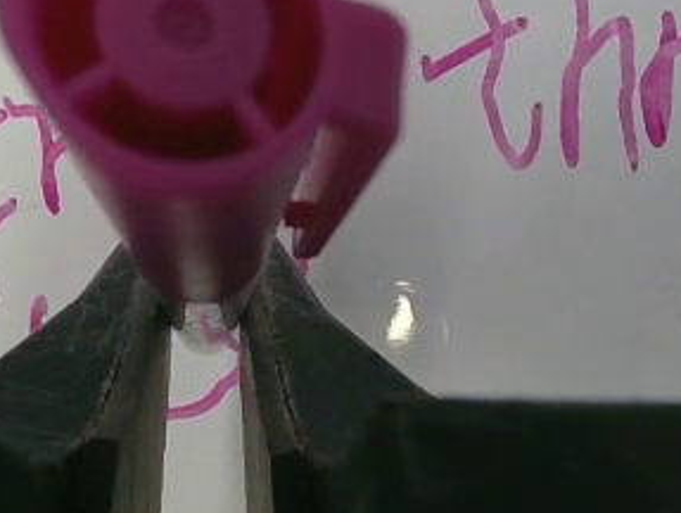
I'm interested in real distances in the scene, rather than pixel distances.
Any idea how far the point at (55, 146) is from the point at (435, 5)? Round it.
about 8 cm

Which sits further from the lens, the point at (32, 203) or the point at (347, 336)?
the point at (32, 203)

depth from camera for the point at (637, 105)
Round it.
about 17 cm

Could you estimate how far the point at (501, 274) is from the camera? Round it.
about 18 cm

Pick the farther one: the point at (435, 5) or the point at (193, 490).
the point at (193, 490)

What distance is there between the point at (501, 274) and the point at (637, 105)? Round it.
about 4 cm

